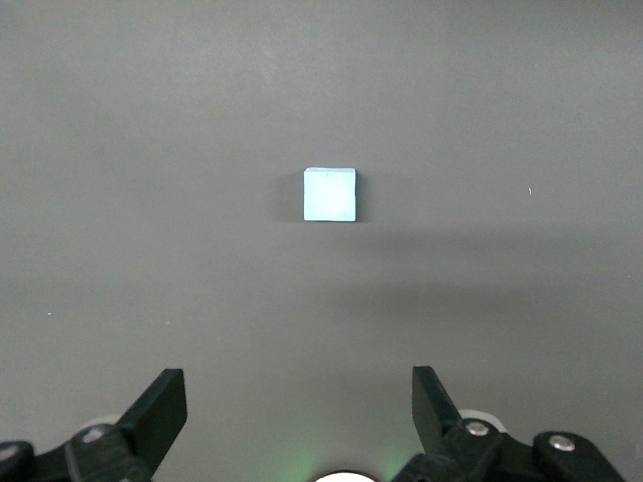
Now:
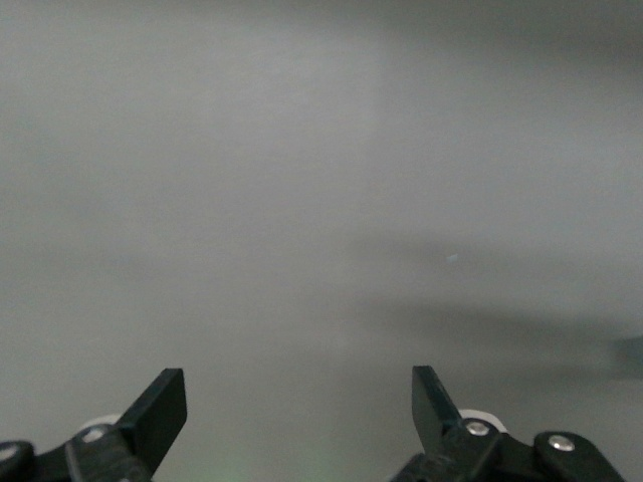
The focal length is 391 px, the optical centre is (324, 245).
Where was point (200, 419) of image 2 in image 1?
[281, 390]
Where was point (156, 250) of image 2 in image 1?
[223, 220]
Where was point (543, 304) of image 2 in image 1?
[622, 227]
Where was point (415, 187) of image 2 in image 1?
[488, 122]
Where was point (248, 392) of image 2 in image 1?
[329, 355]
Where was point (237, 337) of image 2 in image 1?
[314, 301]
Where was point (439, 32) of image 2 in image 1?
out of view
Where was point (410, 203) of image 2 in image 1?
[484, 139]
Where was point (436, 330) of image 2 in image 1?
[517, 267]
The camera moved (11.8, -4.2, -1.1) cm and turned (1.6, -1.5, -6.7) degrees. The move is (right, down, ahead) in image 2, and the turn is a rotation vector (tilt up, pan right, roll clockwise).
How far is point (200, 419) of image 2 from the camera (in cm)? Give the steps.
In image 1: (281, 390)
Lens distortion: small
With the camera's turn undone = (281, 390) rotated by (-1.6, 1.5, 6.7) degrees = (274, 397)
Shift in x = 274 - 200 = 74 px
Pixels from centre = 274 - 324 = -50 px
Depth = (focal length · move right - pixels from centre · move ahead) / shift = (391 · 11.8 - (-50) · (-1.1)) / 74 = (4613.8 - 55) / 74 = 4558.8 / 74 = 61.6 cm
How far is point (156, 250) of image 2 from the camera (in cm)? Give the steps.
In image 1: (223, 220)
Lens distortion: small
With the camera's turn undone = (223, 220) rotated by (-1.6, 1.5, 6.7) degrees = (237, 220)
Shift in x = 237 - 156 = 81 px
Pixels from centre = 237 - 324 = -87 px
Depth = (focal length · move right - pixels from centre · move ahead) / shift = (391 · 11.8 - (-87) · (-1.1)) / 81 = (4613.8 - 95.7) / 81 = 4518.1 / 81 = 55.8 cm
